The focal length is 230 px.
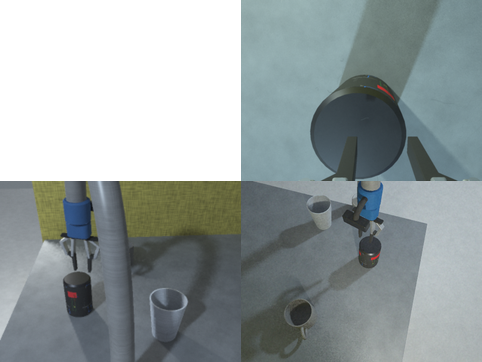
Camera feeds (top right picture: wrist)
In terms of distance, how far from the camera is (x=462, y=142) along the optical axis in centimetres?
28.1

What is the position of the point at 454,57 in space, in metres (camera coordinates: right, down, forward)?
(0.110, -0.039, 0.266)

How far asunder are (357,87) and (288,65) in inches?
5.54

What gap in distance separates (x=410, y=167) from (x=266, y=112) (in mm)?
194

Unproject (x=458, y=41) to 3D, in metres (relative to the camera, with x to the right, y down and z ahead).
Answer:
(0.113, -0.057, 0.263)

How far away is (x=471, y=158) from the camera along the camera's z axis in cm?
28.4

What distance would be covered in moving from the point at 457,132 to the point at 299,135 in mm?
197

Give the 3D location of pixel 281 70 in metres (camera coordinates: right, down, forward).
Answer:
(-0.096, -0.024, 0.281)

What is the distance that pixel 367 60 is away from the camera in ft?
0.90

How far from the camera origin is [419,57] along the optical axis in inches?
10.56

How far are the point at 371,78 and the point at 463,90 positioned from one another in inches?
4.68

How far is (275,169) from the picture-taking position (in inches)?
11.89

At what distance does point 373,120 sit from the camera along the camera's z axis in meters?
0.17

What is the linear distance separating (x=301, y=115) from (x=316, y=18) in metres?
0.12

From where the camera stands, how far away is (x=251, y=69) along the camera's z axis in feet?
0.93

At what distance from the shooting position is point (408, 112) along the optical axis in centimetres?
27.9

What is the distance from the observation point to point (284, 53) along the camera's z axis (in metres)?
0.28
